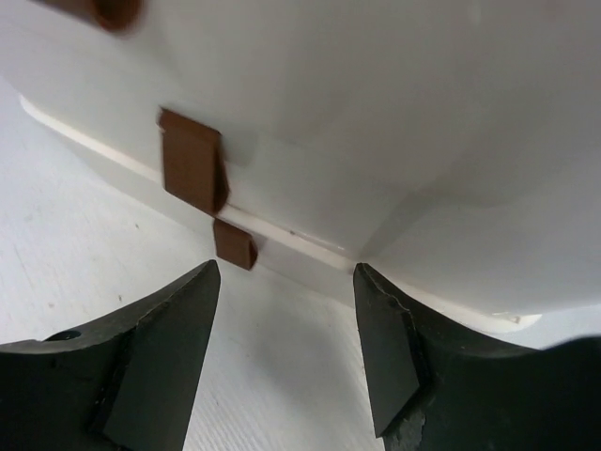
1. The point at (173, 252) and the point at (259, 244): which one is nearer to the camera? Use a full sentence.
Comparing the point at (173, 252) and the point at (259, 244), the smaller distance from the camera belongs to the point at (259, 244).
2. In terms of depth, which comes first from the camera: the point at (419, 438) or the point at (46, 230)? Use a full sentence.
In the comparison between the point at (419, 438) and the point at (46, 230), the closer to the camera is the point at (419, 438).
3. depth of the point at (192, 219)
I need it in m. Tell me briefly.
The point at (192, 219) is at a depth of 0.221 m.
4. Is the point at (182, 342) or is the point at (301, 297) the farther one from the camera? Use a full sentence.
Between the point at (182, 342) and the point at (301, 297), the more distant from the lens is the point at (301, 297).
5. what's the real distance the point at (46, 230) to the point at (182, 342)
I need it in m. Use a full sentence.
As the crow flies, the point at (46, 230) to the point at (182, 342) is 0.192 m.
